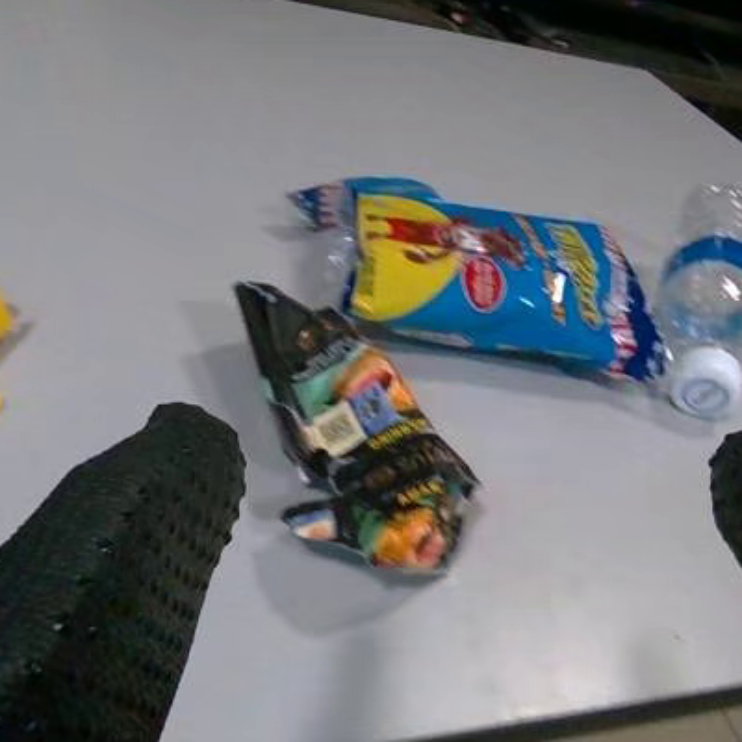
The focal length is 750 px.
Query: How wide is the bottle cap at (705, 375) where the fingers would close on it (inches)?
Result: 1.2 in
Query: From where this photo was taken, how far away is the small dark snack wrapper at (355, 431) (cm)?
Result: 25.2 cm
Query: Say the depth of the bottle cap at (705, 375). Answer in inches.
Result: 12.8 in
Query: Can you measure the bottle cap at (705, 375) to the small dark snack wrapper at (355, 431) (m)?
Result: 0.165 m
